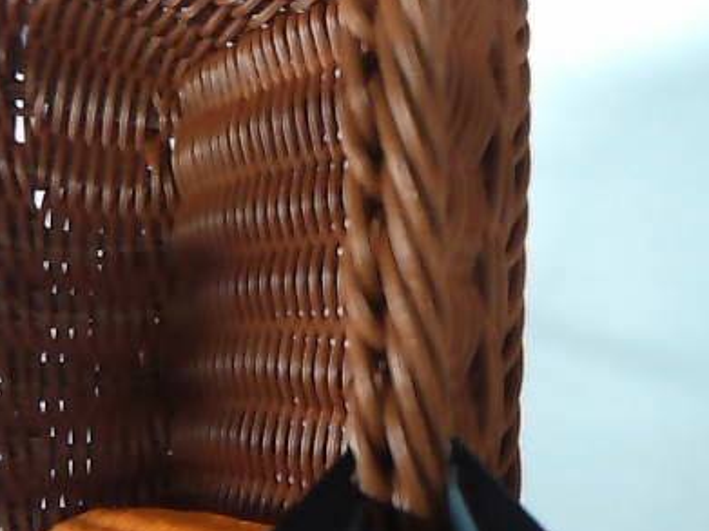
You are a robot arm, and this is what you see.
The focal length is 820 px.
Guess how far point (708, 100) is from the lens. I need it in centimetres. Answer: In this image, the depth of point (708, 100) is roughly 34.3 cm.
Guess how far point (416, 321) is from the lens. I need it in centimetres. Answer: In this image, the depth of point (416, 321) is roughly 11.0 cm.
Guess how far point (456, 395) is from the lens. I need it in centimetres. Answer: In this image, the depth of point (456, 395) is roughly 11.8 cm.
Guess how far point (314, 345) is from the lens. I need it in centimetres. Answer: In this image, the depth of point (314, 345) is roughly 21.0 cm.
